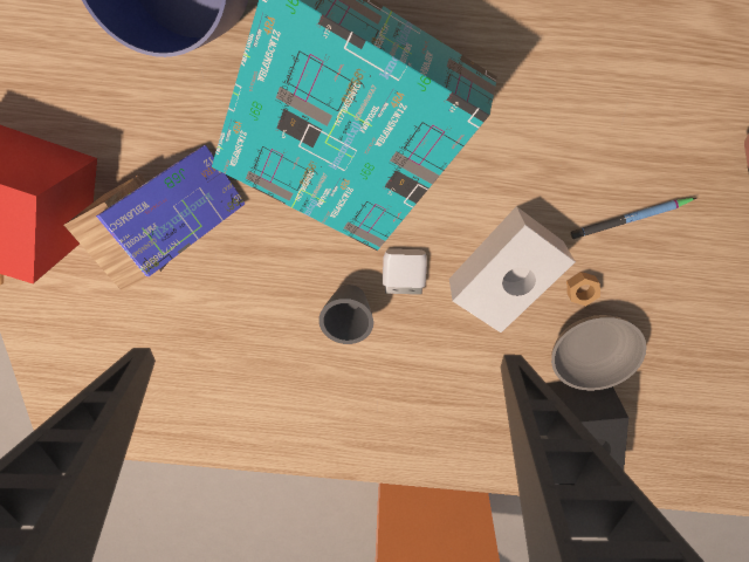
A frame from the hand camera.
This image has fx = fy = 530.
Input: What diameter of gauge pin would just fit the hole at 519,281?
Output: 1.1in.
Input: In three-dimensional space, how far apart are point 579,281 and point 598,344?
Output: 3.3in.
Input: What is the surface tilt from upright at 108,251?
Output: 90°.
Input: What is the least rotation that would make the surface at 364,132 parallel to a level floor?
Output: 25°.
